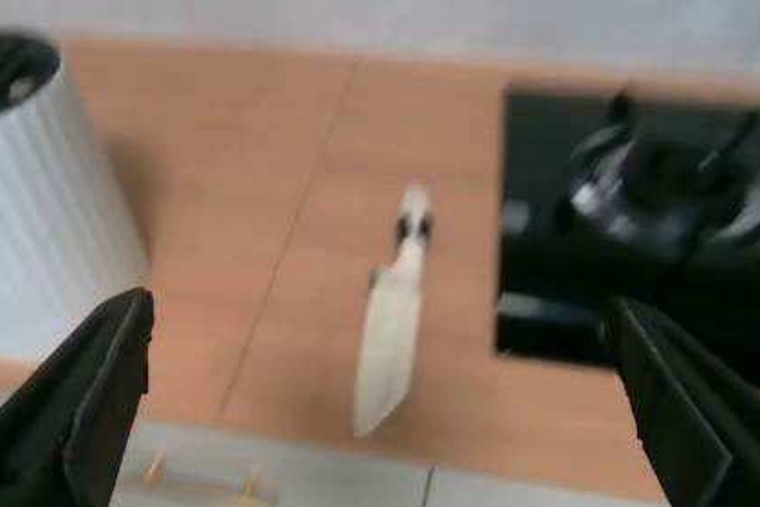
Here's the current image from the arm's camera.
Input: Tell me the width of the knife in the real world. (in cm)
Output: 4.4 cm
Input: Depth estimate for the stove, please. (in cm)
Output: 54.3 cm
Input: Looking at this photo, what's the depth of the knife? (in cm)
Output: 49.4 cm
